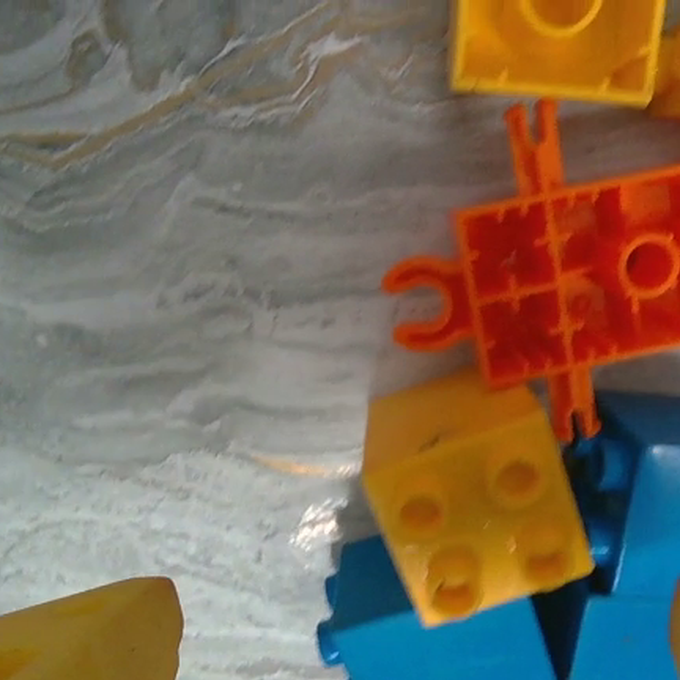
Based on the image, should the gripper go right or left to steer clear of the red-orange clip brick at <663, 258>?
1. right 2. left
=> 2. left
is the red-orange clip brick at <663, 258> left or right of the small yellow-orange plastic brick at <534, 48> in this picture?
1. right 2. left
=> 1. right
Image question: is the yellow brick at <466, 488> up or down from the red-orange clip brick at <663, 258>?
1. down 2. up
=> 1. down
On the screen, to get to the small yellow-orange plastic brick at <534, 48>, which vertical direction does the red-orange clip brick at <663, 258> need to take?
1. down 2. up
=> 2. up
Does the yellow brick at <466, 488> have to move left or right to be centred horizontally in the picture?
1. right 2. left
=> 2. left
